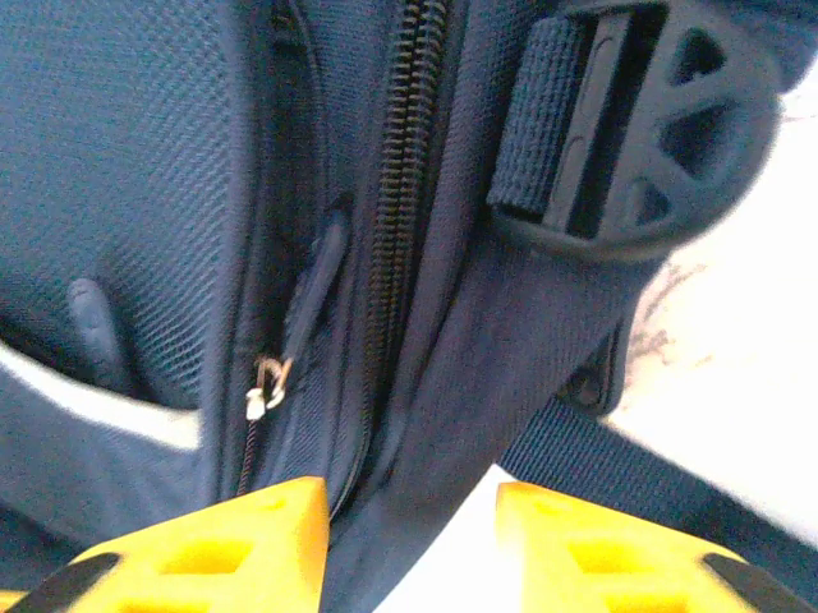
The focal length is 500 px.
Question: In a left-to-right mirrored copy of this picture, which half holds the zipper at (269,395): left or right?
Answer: Right

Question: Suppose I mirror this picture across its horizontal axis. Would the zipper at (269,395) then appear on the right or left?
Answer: Left

